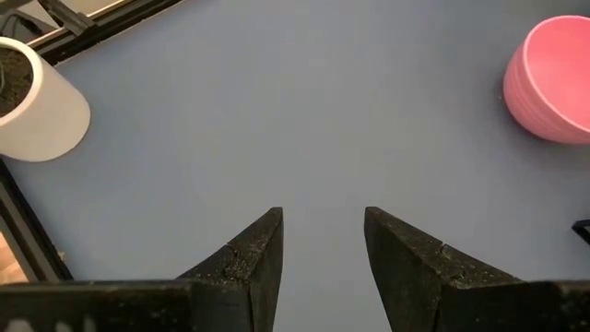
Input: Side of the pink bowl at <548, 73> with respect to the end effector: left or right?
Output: right
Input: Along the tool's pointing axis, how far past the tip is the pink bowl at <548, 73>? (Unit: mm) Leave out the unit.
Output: 303
